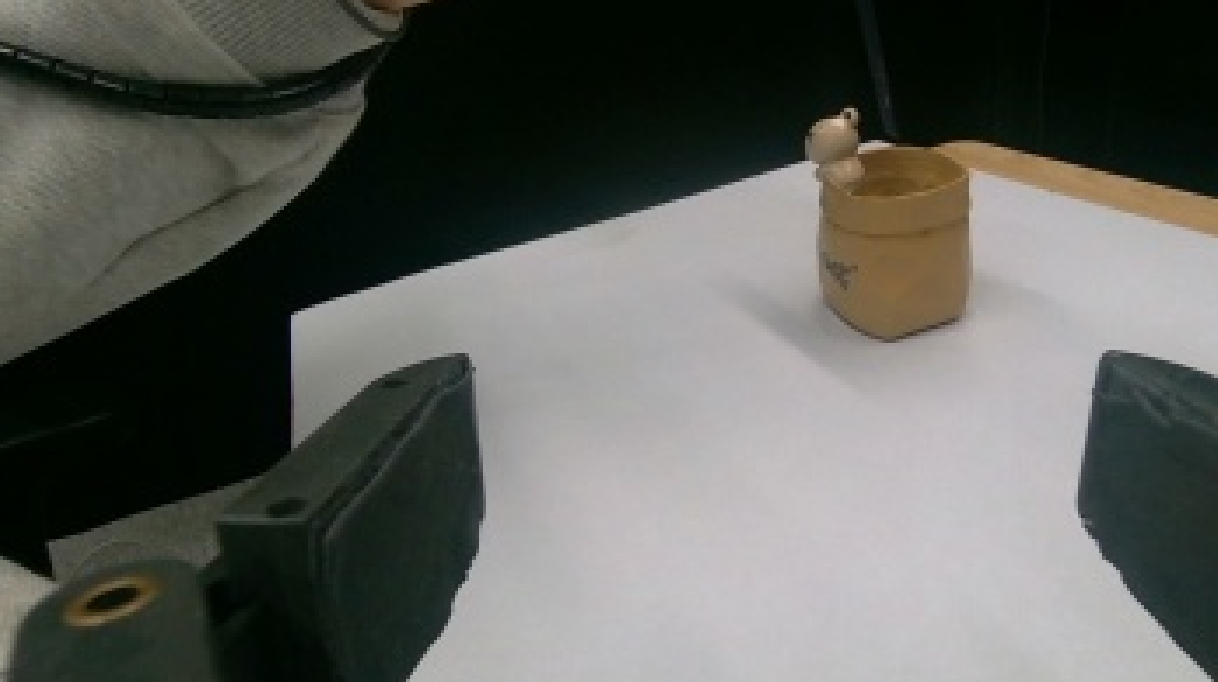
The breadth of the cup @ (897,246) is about 7.2 centimeters.
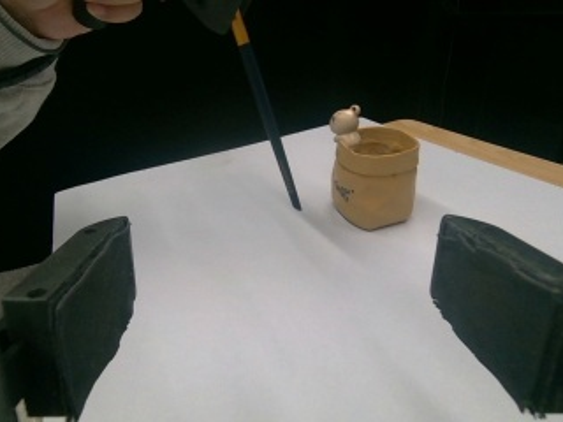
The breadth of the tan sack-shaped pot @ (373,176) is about 7.6 centimeters.
